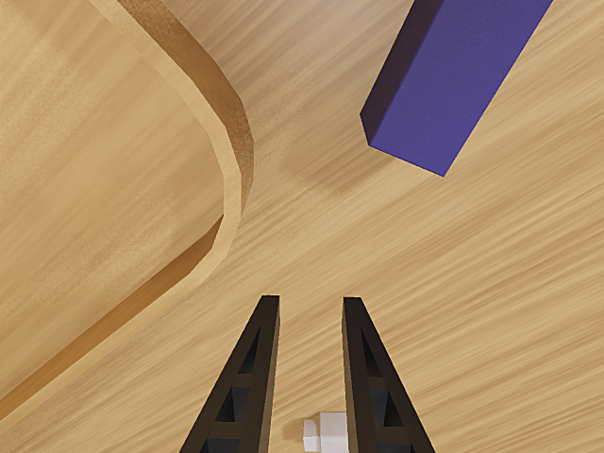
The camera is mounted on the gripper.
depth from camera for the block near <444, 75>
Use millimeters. About 132 mm.
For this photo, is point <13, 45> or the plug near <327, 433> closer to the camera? Going with point <13, 45>.
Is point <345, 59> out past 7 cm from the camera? Yes.
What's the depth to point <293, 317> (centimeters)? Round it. Around 23 cm.
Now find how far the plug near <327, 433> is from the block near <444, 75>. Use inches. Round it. I get 8 in.
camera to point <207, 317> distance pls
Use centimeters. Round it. Its depth is about 23 cm.
